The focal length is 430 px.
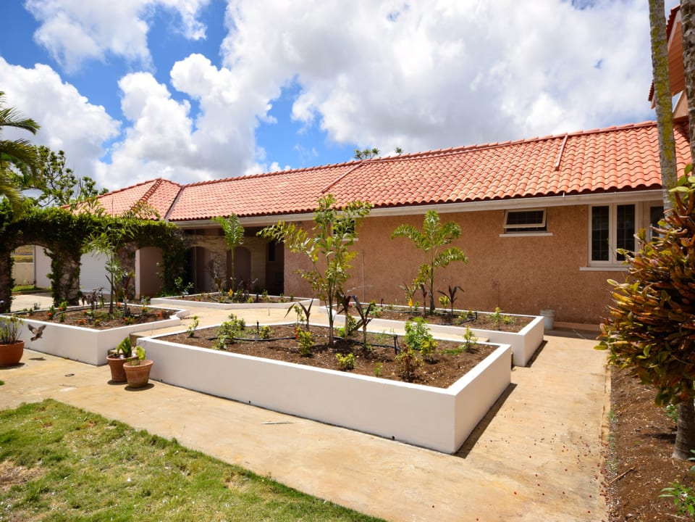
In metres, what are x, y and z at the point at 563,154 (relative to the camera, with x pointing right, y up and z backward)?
(6.49, 3.20, -12.80)

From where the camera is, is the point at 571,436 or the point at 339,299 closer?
the point at 571,436

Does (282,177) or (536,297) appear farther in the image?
(282,177)

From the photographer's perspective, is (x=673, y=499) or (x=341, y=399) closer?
(x=673, y=499)

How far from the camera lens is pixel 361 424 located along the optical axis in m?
4.98

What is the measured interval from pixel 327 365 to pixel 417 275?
7092 mm

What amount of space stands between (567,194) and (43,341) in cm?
1225

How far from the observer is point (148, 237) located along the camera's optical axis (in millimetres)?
16031

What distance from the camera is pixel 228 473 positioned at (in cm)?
393

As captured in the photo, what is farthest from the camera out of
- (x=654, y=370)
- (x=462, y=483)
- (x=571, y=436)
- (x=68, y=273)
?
(x=68, y=273)

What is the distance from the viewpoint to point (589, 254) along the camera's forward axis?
34.7 feet

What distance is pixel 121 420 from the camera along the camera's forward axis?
5285mm

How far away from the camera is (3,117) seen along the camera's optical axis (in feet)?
34.9

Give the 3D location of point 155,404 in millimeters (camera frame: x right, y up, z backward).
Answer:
(-2638, -1972, -5855)

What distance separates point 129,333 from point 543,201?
32.7 feet

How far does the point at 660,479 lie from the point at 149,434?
4.94 meters

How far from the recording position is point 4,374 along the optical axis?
756cm

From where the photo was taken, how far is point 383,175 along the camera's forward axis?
15.9 meters

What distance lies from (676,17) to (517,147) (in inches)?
228

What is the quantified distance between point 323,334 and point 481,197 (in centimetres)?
595

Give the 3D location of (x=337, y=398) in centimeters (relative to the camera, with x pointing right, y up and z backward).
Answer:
(-12, -166, -516)

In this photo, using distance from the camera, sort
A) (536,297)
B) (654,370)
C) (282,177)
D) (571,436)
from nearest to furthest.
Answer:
(654,370) → (571,436) → (536,297) → (282,177)

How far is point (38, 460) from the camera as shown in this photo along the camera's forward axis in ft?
14.0
